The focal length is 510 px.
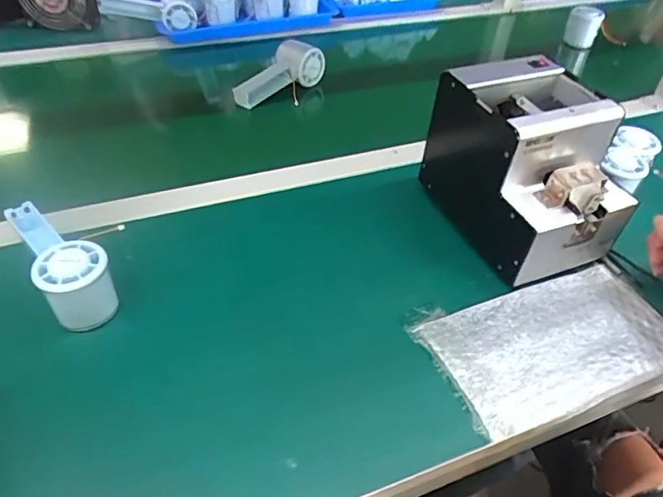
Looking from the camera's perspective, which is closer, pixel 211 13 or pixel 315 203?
pixel 315 203

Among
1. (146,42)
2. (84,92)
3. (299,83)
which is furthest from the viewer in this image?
(84,92)

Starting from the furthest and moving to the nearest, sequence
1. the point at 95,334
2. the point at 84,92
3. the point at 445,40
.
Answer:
the point at 445,40 > the point at 84,92 > the point at 95,334

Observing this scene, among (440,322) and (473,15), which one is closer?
(440,322)

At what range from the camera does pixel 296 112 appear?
80.4cm

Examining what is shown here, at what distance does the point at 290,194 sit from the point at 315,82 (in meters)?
0.272

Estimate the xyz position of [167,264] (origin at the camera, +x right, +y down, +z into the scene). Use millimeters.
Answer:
(-167, 17, 521)

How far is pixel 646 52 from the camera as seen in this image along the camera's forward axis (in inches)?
62.61

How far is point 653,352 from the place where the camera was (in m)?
0.447

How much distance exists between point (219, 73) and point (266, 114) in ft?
0.747

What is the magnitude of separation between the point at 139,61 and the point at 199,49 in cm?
10.9

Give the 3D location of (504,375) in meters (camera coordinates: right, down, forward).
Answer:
(0.144, 0.105, 0.425)

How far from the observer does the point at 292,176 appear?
0.621 metres

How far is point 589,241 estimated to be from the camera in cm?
49.3

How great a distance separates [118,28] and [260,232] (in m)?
0.573

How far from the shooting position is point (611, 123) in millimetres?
472

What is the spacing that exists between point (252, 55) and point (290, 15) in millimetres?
99

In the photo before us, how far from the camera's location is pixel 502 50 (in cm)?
109.5

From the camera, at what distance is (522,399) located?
16.15 inches

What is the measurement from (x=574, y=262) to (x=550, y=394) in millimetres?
160

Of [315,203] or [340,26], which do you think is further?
[340,26]

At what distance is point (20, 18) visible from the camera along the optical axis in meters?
0.914

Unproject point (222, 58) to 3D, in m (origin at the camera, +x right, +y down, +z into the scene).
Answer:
(-0.193, -0.336, 0.904)
